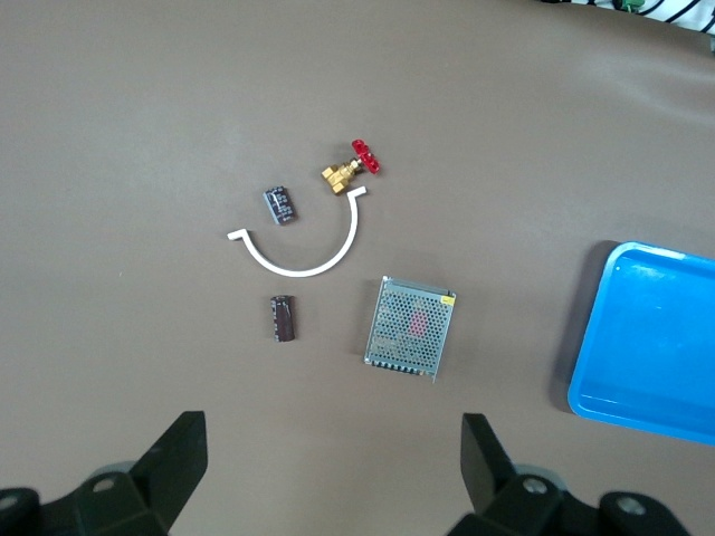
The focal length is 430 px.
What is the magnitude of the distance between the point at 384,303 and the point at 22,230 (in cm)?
51.5

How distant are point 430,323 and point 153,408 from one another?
42.3 cm

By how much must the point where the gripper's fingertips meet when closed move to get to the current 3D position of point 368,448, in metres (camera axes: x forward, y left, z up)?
(0.486, -0.021, -0.202)

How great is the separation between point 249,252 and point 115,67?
0.31 metres

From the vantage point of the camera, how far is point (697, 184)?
2.052 ft

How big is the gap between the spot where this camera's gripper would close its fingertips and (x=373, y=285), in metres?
0.46

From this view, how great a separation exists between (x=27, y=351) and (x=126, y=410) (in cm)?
16.3

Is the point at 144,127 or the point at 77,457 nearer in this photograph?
the point at 144,127

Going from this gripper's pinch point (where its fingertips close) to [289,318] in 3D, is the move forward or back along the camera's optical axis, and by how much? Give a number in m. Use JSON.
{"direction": "forward", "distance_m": 0.446}

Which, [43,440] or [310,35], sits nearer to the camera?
[310,35]

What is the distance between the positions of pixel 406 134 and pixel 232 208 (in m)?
0.26

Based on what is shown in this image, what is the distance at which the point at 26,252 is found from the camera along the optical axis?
1.977 ft

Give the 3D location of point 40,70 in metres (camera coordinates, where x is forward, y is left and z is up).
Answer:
(0.578, 0.431, 0.272)

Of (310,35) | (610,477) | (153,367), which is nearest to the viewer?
(310,35)

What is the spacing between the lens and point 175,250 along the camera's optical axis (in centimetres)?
61.0

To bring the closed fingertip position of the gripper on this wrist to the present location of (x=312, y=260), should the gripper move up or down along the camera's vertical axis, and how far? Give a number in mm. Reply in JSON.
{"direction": "up", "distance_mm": 79}

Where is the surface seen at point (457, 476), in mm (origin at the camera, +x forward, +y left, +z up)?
(660, -148, -312)

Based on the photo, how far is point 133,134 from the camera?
0.59m

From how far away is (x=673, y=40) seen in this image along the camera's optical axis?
603mm

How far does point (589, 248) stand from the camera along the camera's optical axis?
24.80 inches

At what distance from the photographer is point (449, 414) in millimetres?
649

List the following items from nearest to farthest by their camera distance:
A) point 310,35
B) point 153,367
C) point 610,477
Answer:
point 310,35 < point 153,367 < point 610,477

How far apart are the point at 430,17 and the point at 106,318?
621 mm

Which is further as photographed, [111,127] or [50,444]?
[50,444]

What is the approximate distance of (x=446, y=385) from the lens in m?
0.64

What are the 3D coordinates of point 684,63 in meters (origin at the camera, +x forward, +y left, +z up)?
(0.607, -0.456, 0.296)

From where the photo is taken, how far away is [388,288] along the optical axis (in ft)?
1.92
